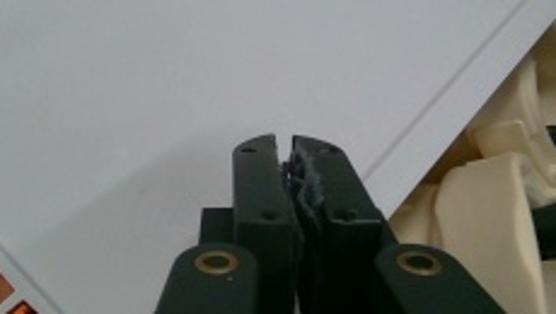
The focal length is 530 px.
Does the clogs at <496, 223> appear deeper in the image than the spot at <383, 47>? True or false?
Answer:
true
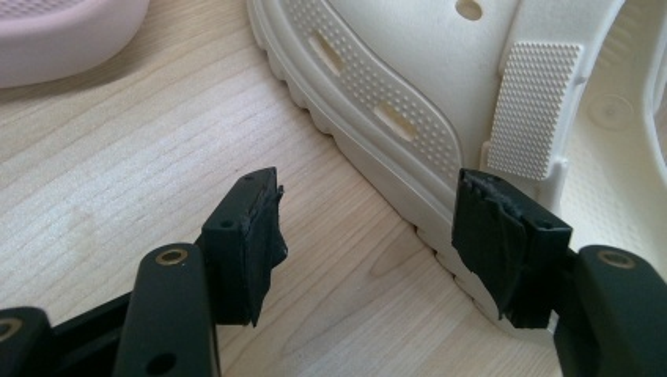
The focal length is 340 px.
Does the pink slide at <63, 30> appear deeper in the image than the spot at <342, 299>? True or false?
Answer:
false
